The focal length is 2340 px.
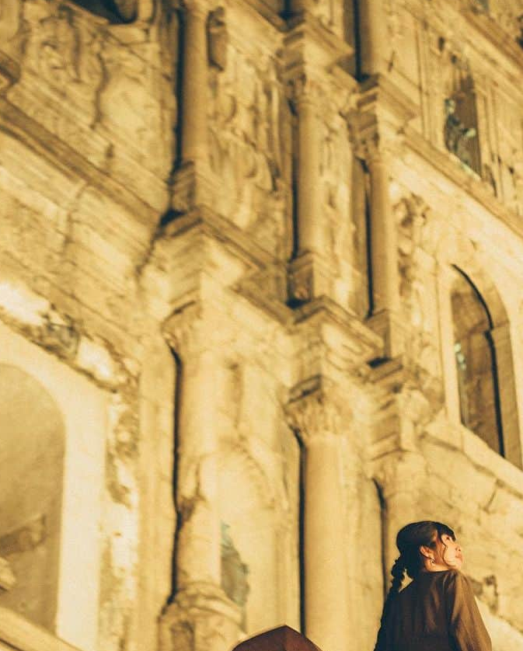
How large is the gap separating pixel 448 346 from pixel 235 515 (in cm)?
385

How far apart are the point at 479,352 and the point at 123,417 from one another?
630 cm

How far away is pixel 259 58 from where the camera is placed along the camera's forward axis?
70.1ft

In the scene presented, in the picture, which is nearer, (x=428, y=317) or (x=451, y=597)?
(x=451, y=597)

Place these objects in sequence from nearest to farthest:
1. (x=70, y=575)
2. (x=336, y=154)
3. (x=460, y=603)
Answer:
1. (x=460, y=603)
2. (x=70, y=575)
3. (x=336, y=154)

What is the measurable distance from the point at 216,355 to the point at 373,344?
6.32 feet

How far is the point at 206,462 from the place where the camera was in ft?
58.4

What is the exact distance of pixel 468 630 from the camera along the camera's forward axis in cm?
948

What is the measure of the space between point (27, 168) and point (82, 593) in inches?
132

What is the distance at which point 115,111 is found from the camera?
19.4 metres

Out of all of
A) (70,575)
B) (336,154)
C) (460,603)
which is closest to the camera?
(460,603)

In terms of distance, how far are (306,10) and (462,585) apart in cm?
1282

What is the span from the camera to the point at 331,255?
2079 cm

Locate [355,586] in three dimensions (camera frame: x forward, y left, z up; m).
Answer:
(18.95, -0.76, -2.12)

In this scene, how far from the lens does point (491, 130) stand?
24.8m

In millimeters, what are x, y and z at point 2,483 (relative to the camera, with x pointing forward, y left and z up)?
(17610, 1944, -1188)

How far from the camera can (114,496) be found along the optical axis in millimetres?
17493

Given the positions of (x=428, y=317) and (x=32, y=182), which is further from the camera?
(x=428, y=317)

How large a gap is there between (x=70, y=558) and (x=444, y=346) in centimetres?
598

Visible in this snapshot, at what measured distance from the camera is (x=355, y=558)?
62.9 ft

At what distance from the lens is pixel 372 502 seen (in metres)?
19.7

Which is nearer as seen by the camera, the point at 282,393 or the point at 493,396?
the point at 282,393

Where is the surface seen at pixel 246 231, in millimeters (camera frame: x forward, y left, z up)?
(20011, 126, 801)
